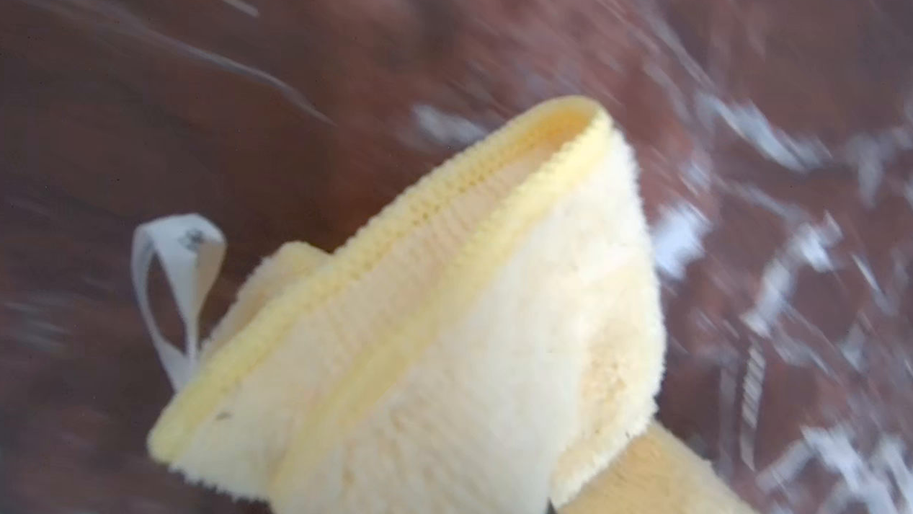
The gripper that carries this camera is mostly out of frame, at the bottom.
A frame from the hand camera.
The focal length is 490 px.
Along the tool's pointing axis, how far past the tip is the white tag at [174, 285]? 1.8 cm more.
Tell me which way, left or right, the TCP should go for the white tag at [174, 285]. Confirmed: left.
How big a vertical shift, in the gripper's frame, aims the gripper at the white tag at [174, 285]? 3.7 cm up in the tool frame.
